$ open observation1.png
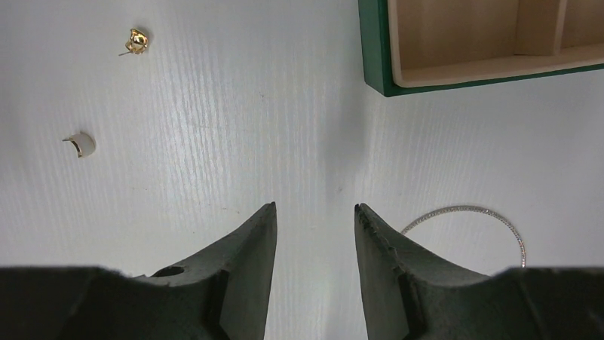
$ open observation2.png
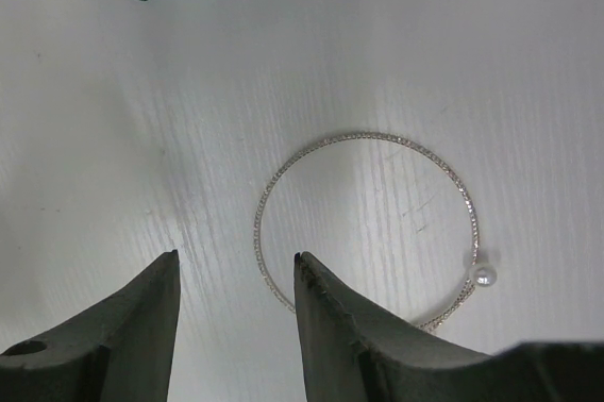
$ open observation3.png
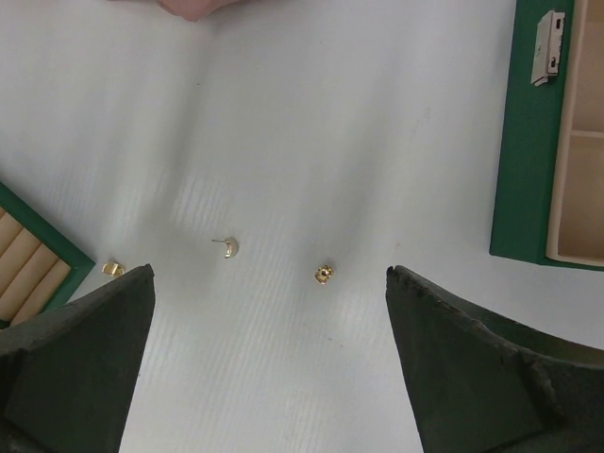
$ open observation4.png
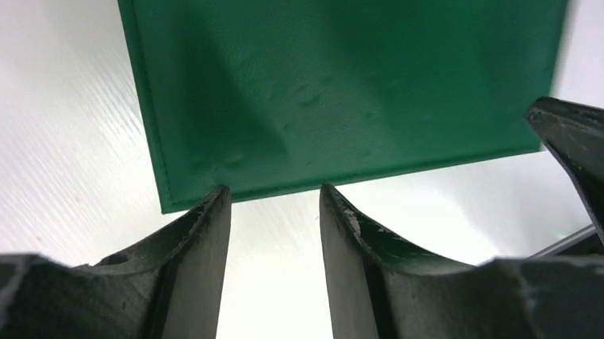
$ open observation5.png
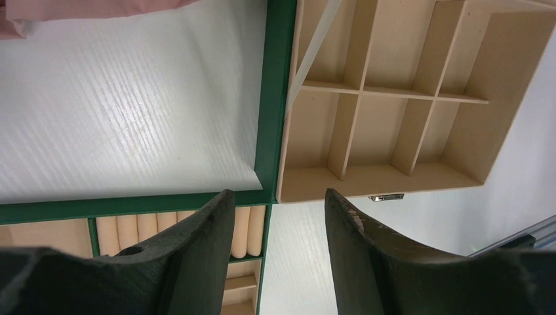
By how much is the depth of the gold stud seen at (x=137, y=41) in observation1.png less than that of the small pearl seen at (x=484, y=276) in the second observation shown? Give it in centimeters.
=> 3.8 cm
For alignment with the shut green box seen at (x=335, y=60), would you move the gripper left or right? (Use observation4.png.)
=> right
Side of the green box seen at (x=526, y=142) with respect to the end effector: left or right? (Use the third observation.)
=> right
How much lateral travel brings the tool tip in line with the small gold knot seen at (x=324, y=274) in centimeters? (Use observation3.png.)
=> 3.6 cm right
